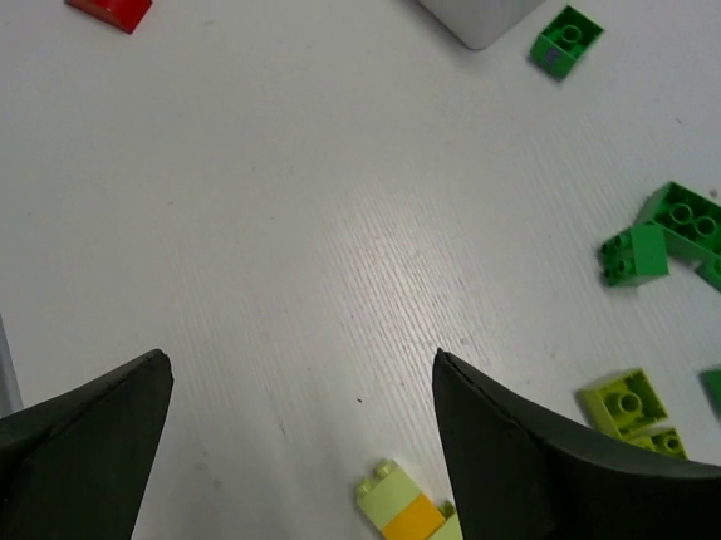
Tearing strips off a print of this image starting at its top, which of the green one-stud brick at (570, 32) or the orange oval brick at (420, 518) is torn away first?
The green one-stud brick.
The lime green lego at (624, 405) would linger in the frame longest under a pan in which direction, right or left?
Right.
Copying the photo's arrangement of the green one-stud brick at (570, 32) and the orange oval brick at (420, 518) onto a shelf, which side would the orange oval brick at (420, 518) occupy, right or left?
Left.
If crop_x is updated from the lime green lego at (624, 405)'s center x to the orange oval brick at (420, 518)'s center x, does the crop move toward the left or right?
Left.
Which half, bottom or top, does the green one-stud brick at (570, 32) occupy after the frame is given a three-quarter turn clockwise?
Top.
